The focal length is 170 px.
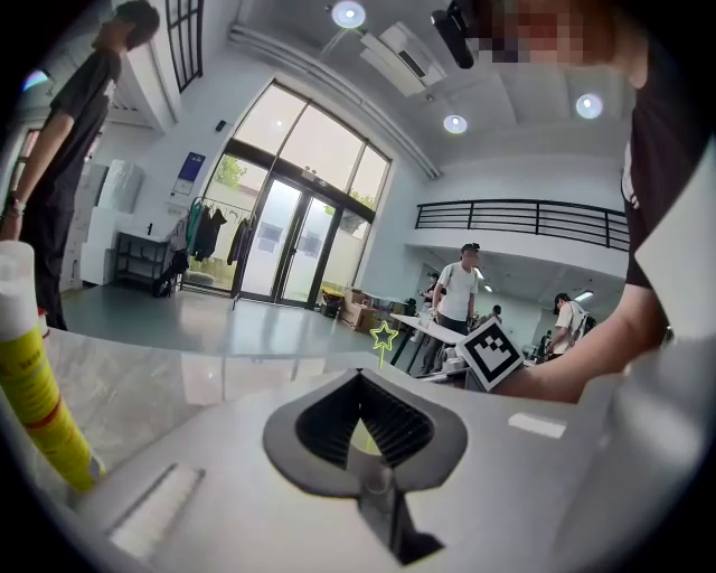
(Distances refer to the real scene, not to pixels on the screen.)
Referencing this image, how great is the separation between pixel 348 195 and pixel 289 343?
3208 millimetres

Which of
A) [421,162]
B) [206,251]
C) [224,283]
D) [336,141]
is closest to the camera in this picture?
[206,251]

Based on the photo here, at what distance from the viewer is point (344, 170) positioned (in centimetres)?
339.6

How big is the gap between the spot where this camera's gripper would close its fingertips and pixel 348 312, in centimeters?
338.4

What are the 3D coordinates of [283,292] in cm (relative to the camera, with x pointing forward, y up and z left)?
(322.8, -15.5, 148.2)

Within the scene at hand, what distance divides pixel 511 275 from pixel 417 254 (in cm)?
289.5

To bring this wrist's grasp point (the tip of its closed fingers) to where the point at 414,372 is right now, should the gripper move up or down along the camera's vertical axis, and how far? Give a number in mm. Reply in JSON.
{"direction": "down", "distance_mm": 1095}

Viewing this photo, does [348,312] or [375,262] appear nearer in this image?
[348,312]

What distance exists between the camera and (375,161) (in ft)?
12.42

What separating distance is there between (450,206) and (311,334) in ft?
14.40

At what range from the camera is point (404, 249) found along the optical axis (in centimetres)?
459.4

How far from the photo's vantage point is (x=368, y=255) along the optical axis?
12.931ft

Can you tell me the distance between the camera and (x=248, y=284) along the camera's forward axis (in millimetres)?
2806

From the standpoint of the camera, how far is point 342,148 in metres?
3.24

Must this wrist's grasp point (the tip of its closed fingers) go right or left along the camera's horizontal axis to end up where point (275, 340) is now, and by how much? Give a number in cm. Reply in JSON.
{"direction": "left", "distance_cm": 100.6}

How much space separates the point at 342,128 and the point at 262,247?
3.33 m

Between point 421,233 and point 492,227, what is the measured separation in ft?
5.86

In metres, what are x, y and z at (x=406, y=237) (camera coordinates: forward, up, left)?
(4.554, 1.330, -1.385)

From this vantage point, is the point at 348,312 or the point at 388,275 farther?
the point at 388,275

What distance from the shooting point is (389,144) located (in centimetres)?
354.1

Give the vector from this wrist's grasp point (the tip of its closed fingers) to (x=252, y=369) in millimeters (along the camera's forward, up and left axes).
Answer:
(237, -154, 264)

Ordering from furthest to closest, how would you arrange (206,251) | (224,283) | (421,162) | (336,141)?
(421,162) → (336,141) → (224,283) → (206,251)

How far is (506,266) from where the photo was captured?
136.35 inches

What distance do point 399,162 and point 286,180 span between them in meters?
3.03

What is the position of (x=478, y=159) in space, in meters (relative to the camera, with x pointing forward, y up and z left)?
(3.327, 3.381, -3.247)

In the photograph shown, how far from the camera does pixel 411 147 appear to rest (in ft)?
11.59
